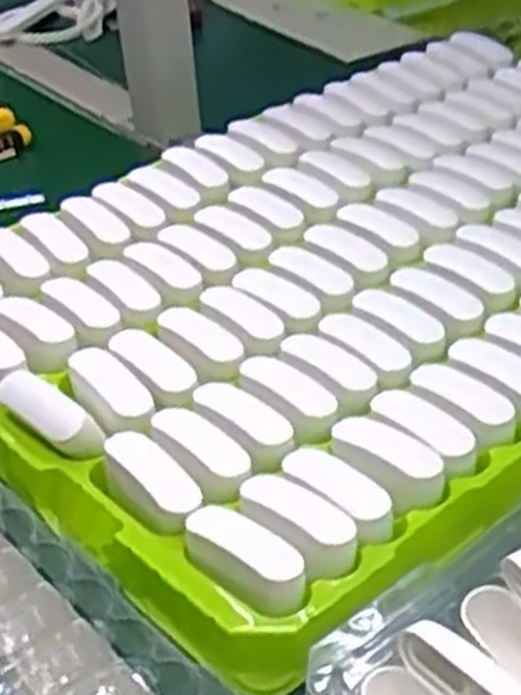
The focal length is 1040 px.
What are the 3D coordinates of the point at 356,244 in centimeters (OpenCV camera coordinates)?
(6.1, -6.4, 65.7)

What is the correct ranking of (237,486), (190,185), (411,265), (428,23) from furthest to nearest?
(428,23), (190,185), (411,265), (237,486)

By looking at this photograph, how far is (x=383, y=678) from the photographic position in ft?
1.213

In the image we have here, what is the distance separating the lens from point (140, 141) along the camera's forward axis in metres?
0.887

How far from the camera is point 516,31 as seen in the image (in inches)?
47.69

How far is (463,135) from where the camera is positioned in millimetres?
763

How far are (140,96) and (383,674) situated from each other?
61.0 cm

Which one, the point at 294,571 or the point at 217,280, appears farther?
the point at 217,280

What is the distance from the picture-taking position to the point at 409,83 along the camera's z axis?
2.726ft

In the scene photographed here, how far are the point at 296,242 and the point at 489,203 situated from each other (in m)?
0.133

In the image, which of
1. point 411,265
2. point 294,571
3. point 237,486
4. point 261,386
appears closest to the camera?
point 294,571

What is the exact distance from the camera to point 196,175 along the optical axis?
2.423ft

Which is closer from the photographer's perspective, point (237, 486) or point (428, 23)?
point (237, 486)

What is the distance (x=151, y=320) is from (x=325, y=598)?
0.229 metres

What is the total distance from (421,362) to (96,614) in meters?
0.221

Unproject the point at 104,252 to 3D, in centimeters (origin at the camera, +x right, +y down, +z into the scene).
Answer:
(-9.8, -5.9, 67.9)

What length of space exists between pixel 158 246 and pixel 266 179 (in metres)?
0.102

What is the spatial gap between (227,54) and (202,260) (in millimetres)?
507

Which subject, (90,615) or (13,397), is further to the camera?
(13,397)

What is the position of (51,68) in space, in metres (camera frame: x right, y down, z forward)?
(-0.205, -0.275, 1.083)

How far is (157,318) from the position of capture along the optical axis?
0.610 metres

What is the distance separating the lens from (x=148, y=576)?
46.6 cm

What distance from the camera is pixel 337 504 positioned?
473 millimetres
